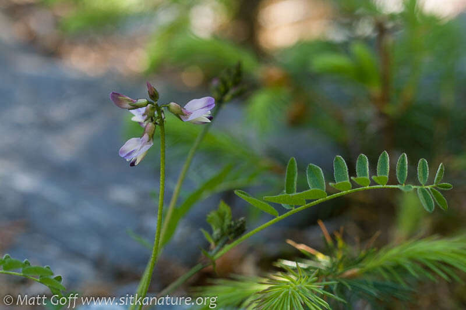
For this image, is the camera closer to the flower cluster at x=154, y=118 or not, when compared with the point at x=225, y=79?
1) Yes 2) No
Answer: 1
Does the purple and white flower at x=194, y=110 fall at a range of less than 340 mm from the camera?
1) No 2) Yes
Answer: 2
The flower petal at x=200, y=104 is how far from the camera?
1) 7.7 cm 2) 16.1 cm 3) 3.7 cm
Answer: 2
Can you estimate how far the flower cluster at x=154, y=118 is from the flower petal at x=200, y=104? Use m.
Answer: 0.011 m
